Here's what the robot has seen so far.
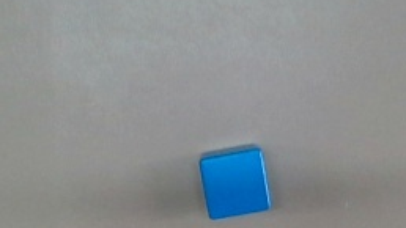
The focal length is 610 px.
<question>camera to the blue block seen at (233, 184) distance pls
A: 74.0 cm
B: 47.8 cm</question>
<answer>B</answer>
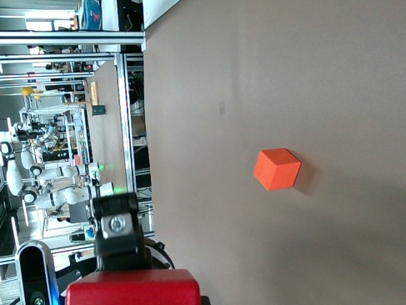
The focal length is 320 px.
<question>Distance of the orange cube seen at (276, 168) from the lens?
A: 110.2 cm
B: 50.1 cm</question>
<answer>B</answer>
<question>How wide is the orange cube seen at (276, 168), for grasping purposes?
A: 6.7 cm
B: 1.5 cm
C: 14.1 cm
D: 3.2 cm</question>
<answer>A</answer>
